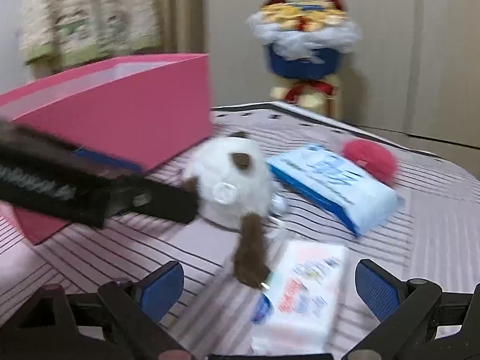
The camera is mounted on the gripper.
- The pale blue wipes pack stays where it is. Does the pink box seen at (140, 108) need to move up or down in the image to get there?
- Down.
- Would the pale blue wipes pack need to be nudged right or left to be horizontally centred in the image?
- Left.
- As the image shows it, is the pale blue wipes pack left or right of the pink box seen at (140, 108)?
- Right.
